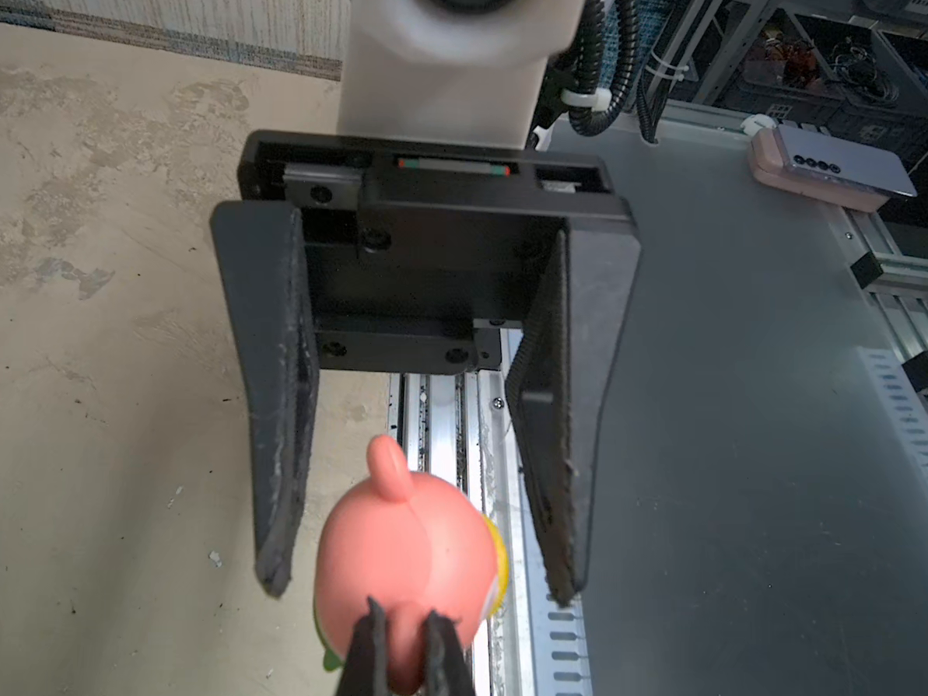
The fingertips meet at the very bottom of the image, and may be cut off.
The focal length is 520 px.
> What about the toy at 412,550, within 27 mm of the jaw tips?
Yes
